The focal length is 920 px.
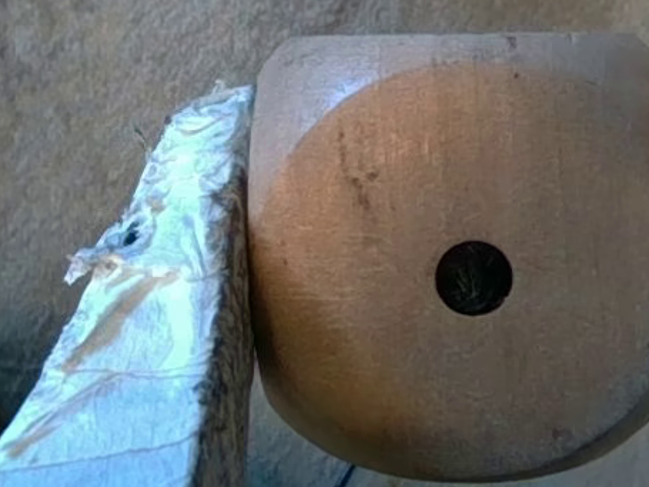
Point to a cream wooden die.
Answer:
(472, 244)

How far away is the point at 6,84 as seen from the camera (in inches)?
22.37

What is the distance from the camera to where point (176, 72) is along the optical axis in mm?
559

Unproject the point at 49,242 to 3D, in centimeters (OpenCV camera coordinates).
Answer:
(-17.0, -0.2, 58.2)

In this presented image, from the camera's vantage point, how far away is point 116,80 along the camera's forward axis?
563 mm

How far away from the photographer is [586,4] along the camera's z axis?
1.749ft

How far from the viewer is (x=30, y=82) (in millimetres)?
567

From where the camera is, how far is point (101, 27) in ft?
1.831

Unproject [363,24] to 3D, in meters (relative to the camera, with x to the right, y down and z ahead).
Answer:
(0.023, -0.132, 0.546)

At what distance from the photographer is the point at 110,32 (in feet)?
1.830

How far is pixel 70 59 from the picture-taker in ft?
1.845
